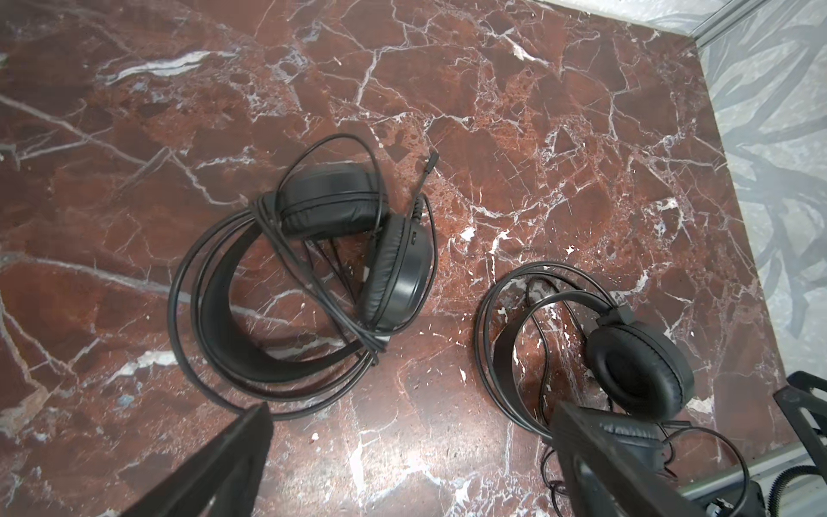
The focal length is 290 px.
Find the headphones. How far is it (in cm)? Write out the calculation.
Position in the image: (328, 200)
Edges: (250, 204), (387, 341)
Size in pixels = √((387 − 250)² + (341 − 204)²) = 194 px
Actual size ≈ 15.7 cm
Distance from the camera = focal length × actual size / size in pixels = 290 × 15.7 / 194 = 23.5 cm
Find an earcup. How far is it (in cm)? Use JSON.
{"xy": [642, 370], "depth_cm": 30.5}
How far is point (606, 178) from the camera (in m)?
0.454
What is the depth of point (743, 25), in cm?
56.3
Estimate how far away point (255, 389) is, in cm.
27.8
